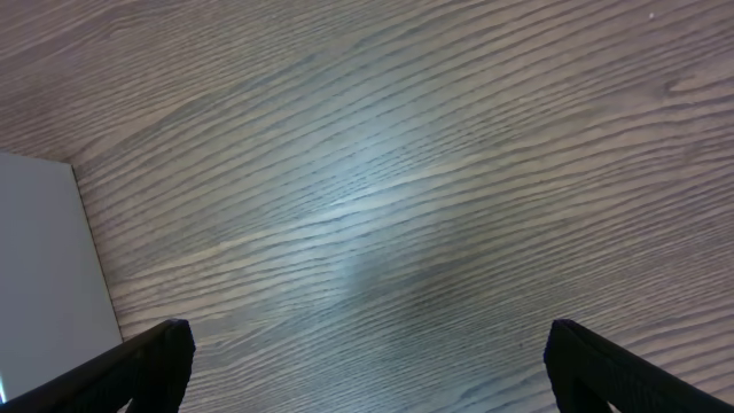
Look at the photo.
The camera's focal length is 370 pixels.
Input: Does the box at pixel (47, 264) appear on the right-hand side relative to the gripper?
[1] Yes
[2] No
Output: 2
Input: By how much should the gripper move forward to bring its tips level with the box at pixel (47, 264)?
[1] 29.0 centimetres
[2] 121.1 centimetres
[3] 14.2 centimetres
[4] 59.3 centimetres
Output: 3
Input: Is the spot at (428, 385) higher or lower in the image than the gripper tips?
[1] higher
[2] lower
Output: 2
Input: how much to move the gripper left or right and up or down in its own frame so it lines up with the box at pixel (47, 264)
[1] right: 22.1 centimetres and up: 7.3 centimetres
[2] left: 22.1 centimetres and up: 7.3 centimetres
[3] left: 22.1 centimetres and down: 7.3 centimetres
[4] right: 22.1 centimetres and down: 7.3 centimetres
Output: 3
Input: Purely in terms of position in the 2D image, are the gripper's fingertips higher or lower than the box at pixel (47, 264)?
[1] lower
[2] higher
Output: 1
